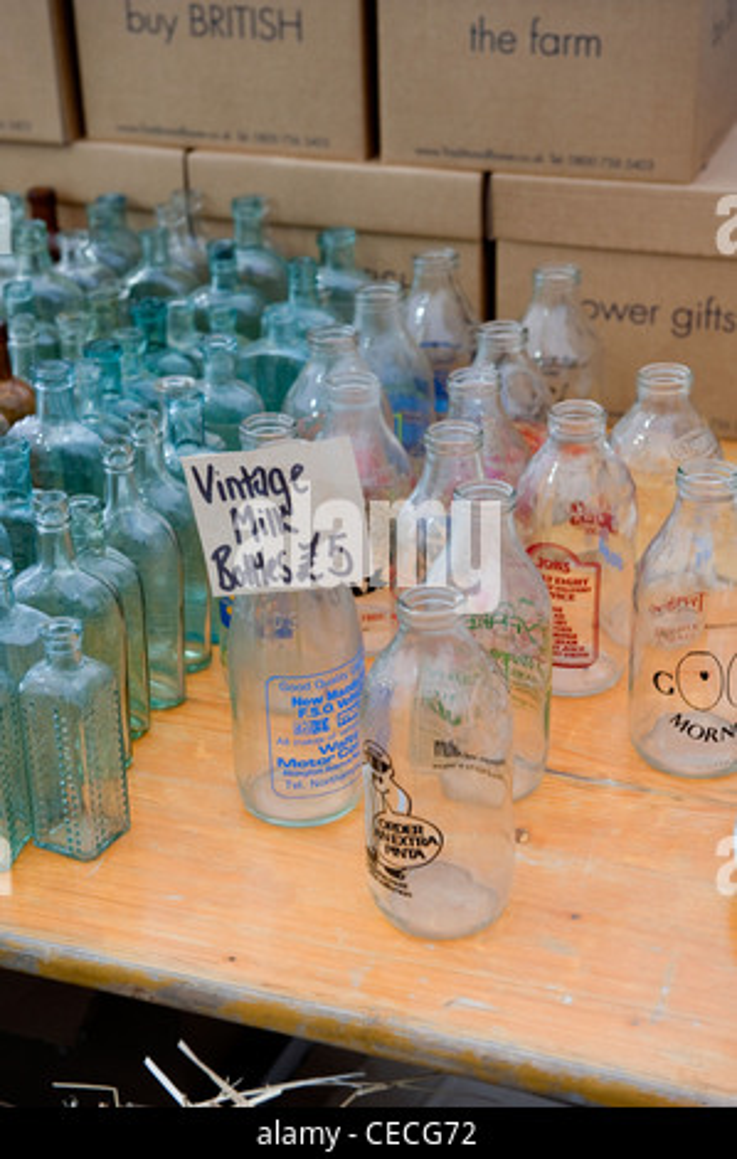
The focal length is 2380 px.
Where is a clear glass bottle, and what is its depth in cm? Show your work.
Position in the image: (437, 775)
Edges: (430, 588), (444, 938)
Span in pixels = √((444 - 430)² + (938 - 588)²) = 350 px
True span ≈ 19.0 cm
Distance from the camera = focal length × true span / span in pixels = 2380 × 19.0 / 350 = 129.2 cm
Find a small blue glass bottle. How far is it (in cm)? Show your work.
Position in the image: (75, 748)
Edges: (60, 617), (85, 859)
Span in pixels = √((85 - 60)² + (859 - 617)²) = 243 px
True span ≈ 13.9 cm
Distance from the camera = focal length × true span / span in pixels = 2380 × 13.9 / 243 = 136.1 cm
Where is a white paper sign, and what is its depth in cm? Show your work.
Position in the image: (279, 516)
Edges: (195, 511), (363, 521)
Span in pixels = √((363 - 195)² + (521 - 511)²) = 168 px
True span ≈ 9.6 cm
Distance from the camera = focal length × true span / span in pixels = 2380 × 9.6 / 168 = 136.0 cm
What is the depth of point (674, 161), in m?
1.855
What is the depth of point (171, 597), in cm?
151.8
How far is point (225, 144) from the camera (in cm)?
203.6
